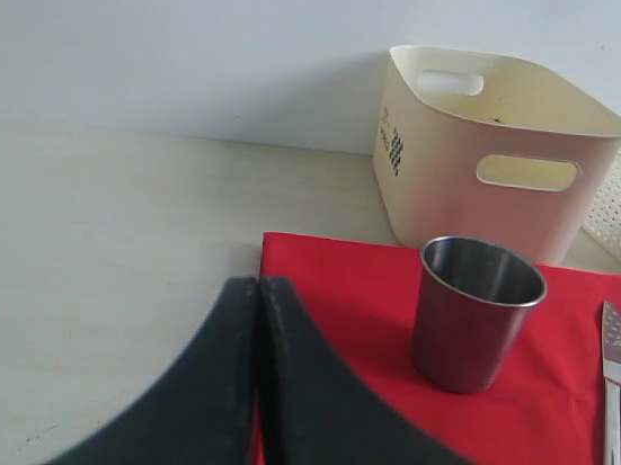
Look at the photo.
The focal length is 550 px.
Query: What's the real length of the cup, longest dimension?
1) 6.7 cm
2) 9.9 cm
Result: 2
